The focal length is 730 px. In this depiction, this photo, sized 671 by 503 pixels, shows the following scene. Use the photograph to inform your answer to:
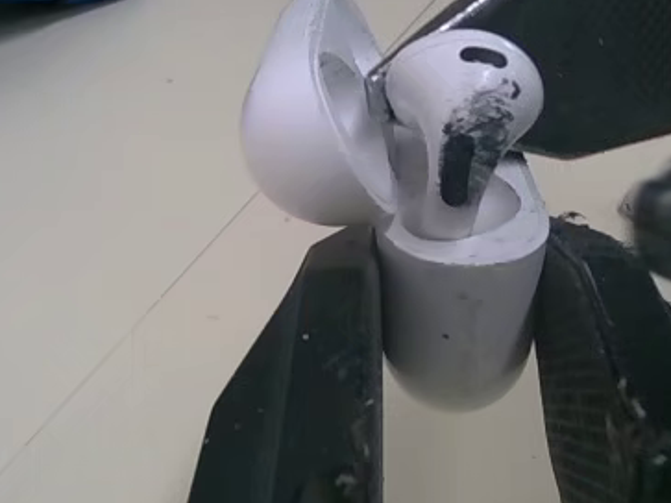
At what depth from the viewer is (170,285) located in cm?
28.3

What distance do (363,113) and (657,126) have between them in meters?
0.047

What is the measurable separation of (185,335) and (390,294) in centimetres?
19.0

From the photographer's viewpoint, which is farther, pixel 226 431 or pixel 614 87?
pixel 614 87

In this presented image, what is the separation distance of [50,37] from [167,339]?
34.2 centimetres

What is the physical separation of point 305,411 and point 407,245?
22mm

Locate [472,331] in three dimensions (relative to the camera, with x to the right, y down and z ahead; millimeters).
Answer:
(15, 9, 80)

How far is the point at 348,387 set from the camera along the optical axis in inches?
2.57

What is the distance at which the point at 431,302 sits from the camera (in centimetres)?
7.8

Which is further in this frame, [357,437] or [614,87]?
[614,87]

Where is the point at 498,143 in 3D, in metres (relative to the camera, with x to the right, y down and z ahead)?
(0.016, -0.011, 0.072)

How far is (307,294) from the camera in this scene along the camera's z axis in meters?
0.075

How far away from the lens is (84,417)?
231mm

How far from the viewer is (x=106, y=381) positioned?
24.3 cm

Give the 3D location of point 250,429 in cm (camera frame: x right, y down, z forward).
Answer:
(-0.7, 1.5, 6.4)

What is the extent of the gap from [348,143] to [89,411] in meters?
0.183

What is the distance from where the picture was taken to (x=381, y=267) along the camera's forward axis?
0.267 ft

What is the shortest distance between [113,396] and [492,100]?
7.75 inches

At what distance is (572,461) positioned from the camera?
0.072 m

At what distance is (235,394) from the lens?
6.9cm
